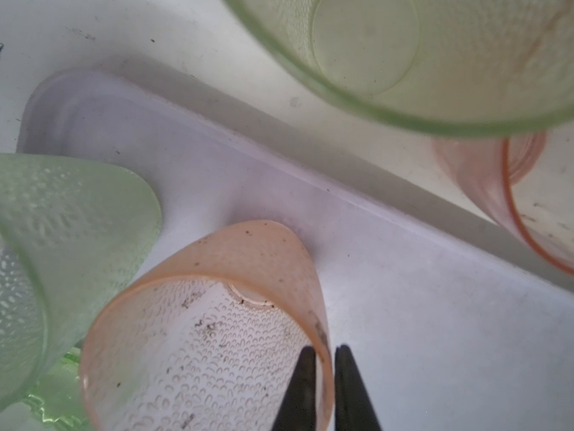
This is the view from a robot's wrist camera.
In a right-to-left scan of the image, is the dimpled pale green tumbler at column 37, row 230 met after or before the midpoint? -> After
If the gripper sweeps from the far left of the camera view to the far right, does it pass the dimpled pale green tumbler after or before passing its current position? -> Before
